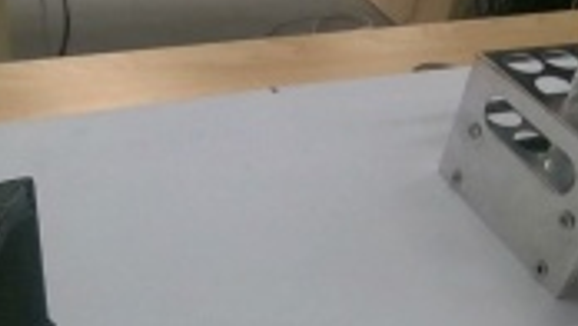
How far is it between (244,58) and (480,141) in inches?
8.35

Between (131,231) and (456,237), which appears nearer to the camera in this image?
(131,231)

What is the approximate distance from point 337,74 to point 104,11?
5.543ft

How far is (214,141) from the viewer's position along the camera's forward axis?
39.9cm

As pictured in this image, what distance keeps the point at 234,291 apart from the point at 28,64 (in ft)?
0.838

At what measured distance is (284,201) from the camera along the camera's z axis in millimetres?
364

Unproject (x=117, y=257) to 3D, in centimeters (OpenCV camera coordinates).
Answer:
(-7.6, 4.2, 31.5)

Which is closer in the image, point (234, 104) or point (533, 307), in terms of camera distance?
point (533, 307)

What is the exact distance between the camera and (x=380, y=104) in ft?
1.491

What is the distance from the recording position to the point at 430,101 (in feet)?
1.533

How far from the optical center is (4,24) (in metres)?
1.590

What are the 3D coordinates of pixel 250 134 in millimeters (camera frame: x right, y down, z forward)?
(-22, -15, 410)

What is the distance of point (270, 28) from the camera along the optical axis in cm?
213.3

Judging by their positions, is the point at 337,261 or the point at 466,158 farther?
the point at 466,158

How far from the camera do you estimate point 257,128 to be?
0.415 m

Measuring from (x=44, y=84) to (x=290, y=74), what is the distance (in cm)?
16.6

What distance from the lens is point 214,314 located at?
0.974ft

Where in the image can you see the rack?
(569, 234)
